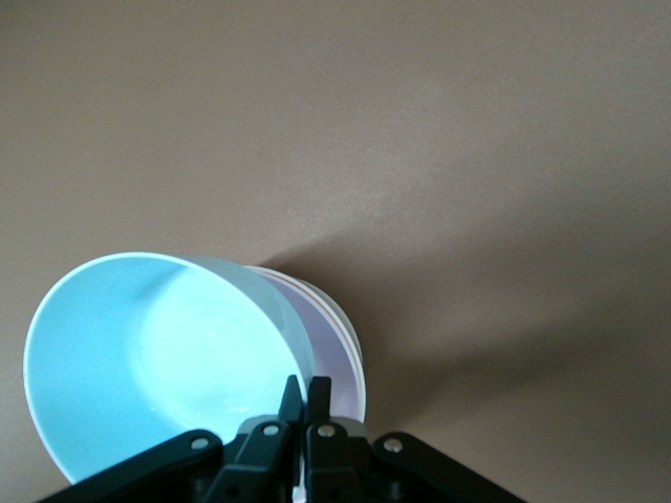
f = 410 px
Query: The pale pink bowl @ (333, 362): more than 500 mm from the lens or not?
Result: No.
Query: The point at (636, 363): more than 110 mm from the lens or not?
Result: Yes.
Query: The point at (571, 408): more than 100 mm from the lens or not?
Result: Yes.
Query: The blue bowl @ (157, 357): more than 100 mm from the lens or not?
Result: Yes.
